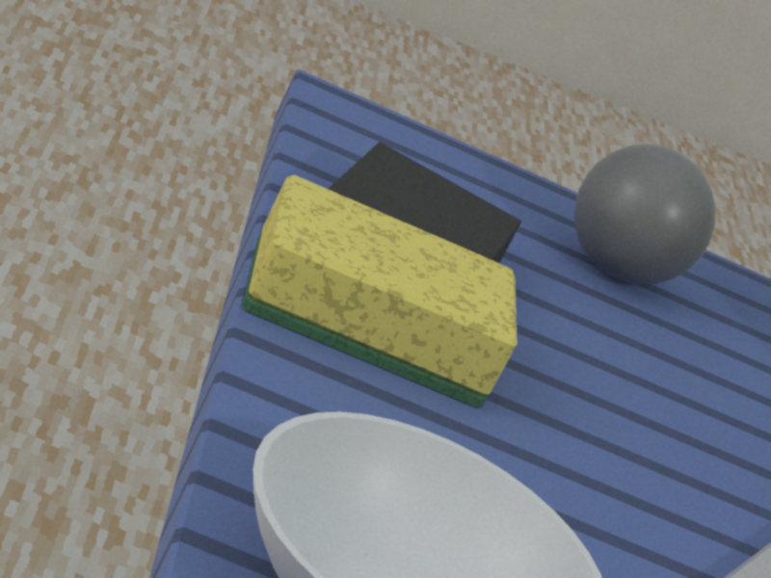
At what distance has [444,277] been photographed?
0.832m

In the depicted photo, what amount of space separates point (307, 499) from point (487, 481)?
0.214 ft

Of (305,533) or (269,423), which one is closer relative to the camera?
(305,533)

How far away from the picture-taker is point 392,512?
2.323 ft

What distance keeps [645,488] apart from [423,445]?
0.490 ft

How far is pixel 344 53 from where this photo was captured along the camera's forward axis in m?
3.135

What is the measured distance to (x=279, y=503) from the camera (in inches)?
26.44

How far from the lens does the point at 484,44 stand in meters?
3.418

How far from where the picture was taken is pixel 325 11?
10.690 feet

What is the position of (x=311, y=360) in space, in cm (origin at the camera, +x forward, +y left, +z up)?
(80.0, 2.8, -2.7)

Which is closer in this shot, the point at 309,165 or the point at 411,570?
the point at 411,570

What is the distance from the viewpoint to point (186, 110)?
270.2 cm

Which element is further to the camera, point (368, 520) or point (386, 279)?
point (386, 279)

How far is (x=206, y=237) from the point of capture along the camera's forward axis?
2418 mm

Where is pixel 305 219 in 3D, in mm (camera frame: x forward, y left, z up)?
(823, 31, 27)

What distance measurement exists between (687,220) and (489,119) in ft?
7.246

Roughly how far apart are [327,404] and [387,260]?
7.5 cm
